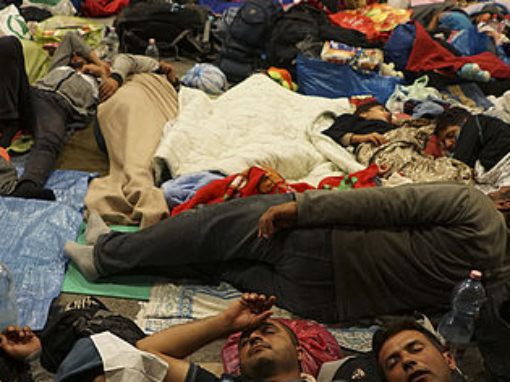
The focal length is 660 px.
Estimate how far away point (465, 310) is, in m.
3.010
